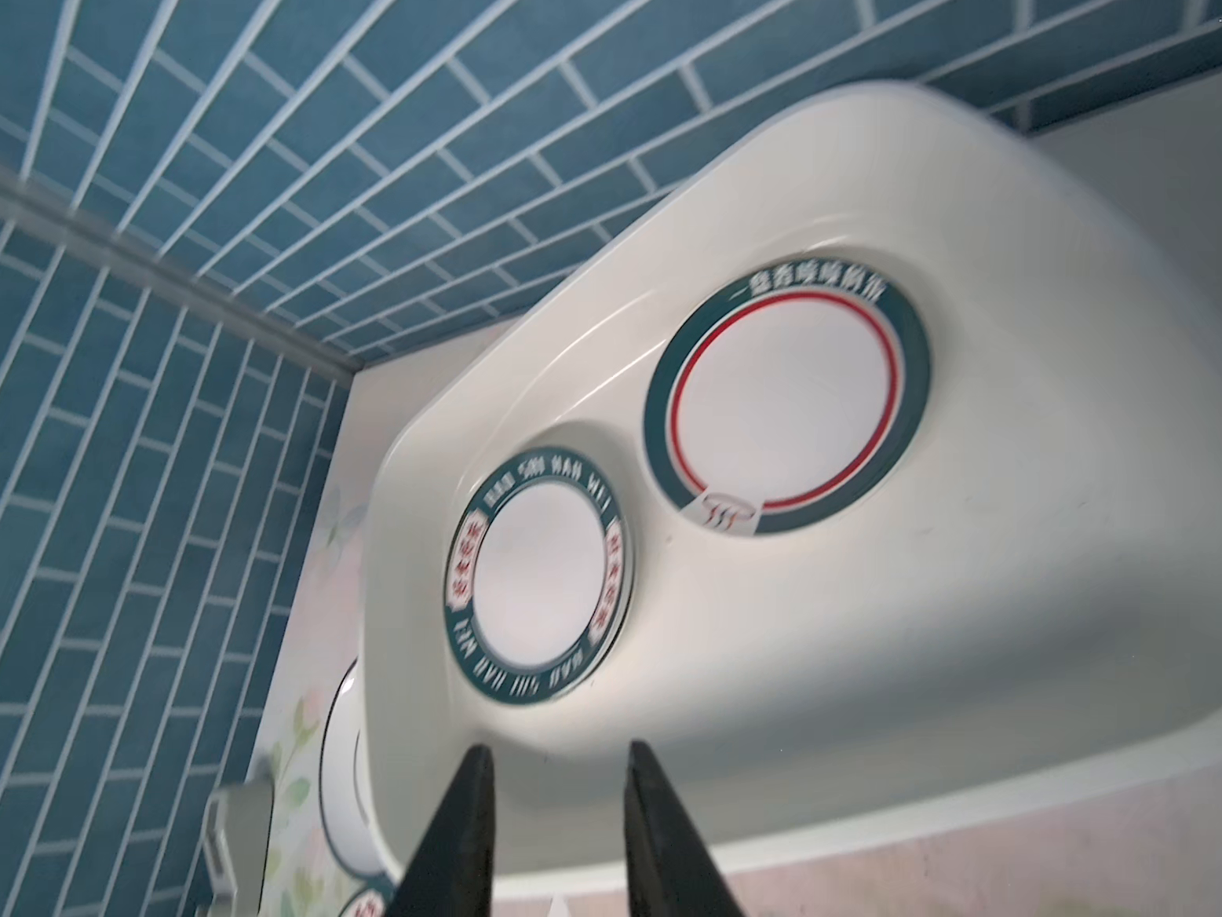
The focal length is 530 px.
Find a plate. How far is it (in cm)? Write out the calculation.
Position in the image: (791, 375)
Endpoints: (732, 283), (839, 509)
Size in the image = √((839 − 732)² + (509 − 283)²) = 250 px
Physical size ≈ 16.5 cm
Distance from the camera = focal length × physical size ÷ size in the image = 530 × 16.5 ÷ 250 = 35.0 cm
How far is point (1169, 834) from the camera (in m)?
0.201
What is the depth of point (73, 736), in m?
0.567
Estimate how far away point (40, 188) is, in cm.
54.4
